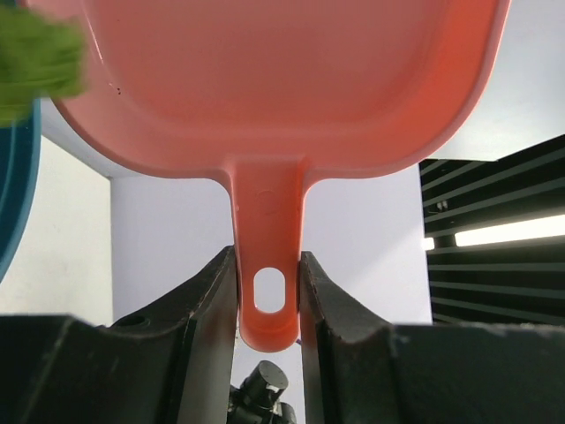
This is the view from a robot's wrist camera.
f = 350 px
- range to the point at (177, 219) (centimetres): 101
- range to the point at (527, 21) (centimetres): 48
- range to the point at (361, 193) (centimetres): 107
